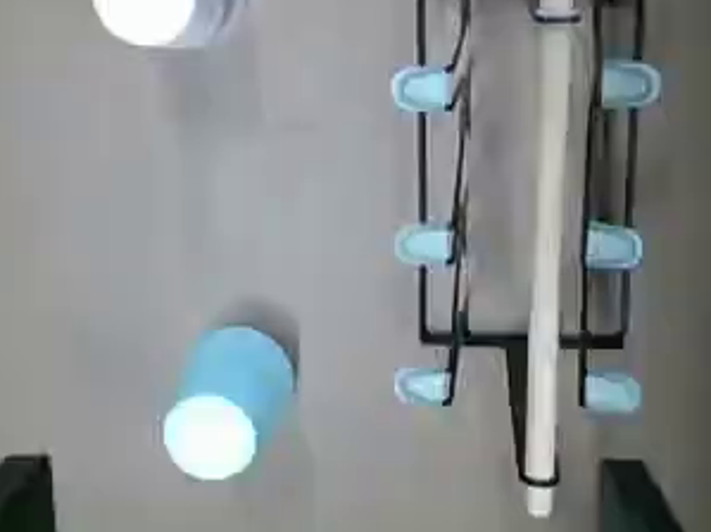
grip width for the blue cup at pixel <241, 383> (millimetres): 63
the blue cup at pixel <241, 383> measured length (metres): 0.097
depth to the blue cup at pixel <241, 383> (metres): 0.561
